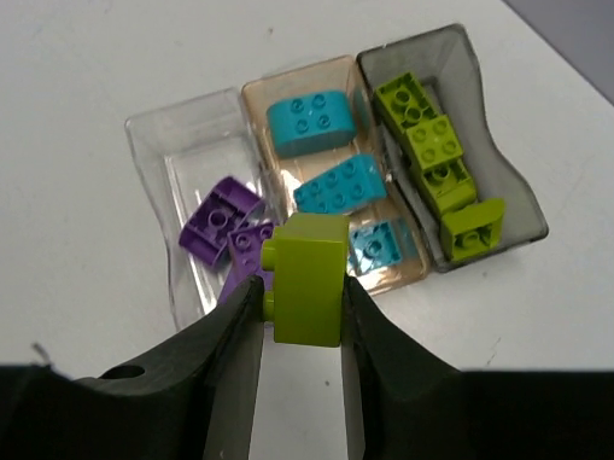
the camera and pixel (526,246) less than 90 centimetres apart? Write 1 for yes and 0 for no.
1
I want to know how far pixel (431,222) is from the camera. (Unit: centimetres)
around 36.0 centimetres
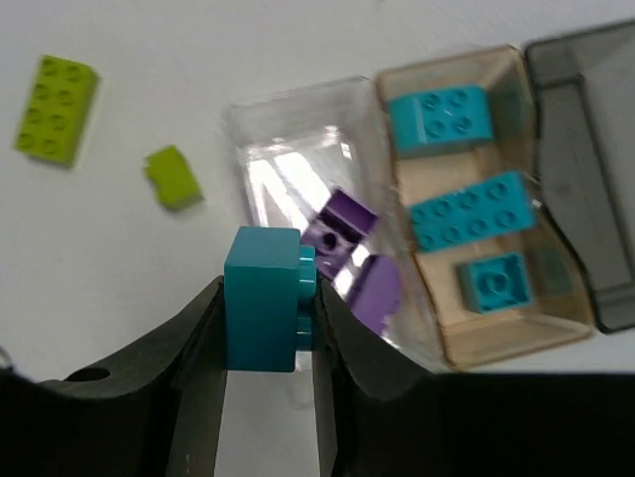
the camera and pixel (100,278) less than 20 centimetres apart? Write 1 for yes and 0 for no.
0
I want to know how far pixel (416,28) is from the camera. (Unit: centimetres)
around 32.4 centimetres
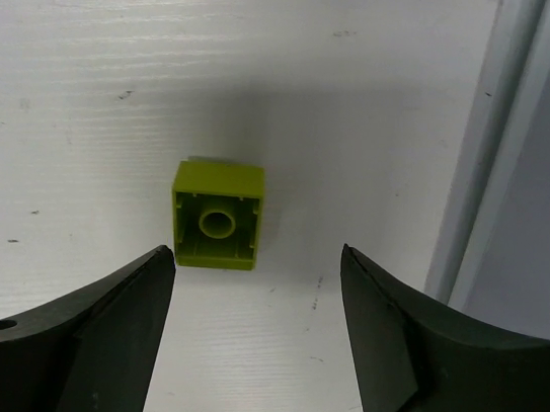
the camera and pixel (385,49) less than 20 centimetres apart? Write 1 for yes and 0 for no.
1
I want to know how far pixel (399,392) is from the camera. (Unit: centimetres)
around 8.0 centimetres
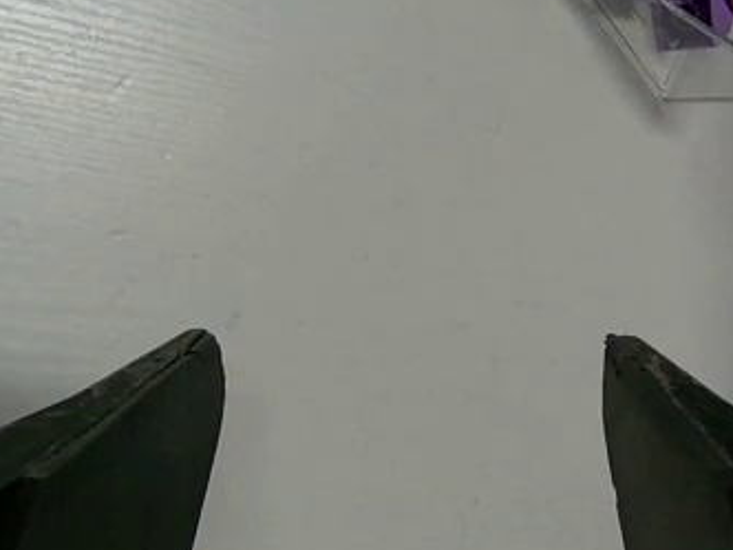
the camera and pixel (142,12) less than 10 centimetres apart? Write 1 for yes and 0 for no.
0
I want to know how far pixel (608,263) is from the camera. (Unit: centimetres)
around 40.9 centimetres
